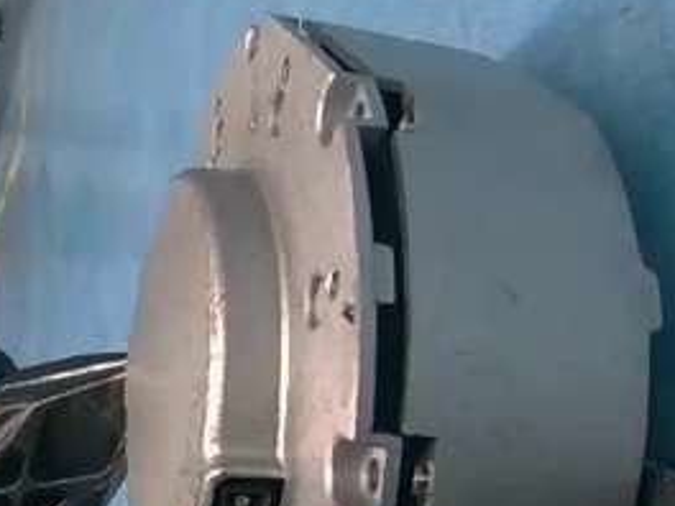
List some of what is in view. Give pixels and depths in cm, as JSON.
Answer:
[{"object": "housing", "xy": [502, 402], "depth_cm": 9.2}]

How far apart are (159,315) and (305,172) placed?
30 mm

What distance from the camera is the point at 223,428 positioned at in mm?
99

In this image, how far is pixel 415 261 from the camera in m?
0.09

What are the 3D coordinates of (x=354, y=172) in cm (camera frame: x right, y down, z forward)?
(0.1, -0.7, 9.5)

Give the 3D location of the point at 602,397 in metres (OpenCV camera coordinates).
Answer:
(0.023, 0.013, 0.094)

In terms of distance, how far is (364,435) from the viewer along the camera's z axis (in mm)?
88

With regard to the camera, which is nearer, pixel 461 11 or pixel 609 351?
pixel 609 351

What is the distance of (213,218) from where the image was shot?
10.8cm

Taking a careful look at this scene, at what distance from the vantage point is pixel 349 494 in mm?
89

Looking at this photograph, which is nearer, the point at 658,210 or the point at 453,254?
the point at 453,254

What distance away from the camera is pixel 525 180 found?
0.328 feet

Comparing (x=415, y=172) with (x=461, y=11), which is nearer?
(x=415, y=172)

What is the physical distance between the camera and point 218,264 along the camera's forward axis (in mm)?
104

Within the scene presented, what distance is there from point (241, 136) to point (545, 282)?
4.4cm

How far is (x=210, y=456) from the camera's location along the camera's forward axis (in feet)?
0.32

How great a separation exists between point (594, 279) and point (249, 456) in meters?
0.04
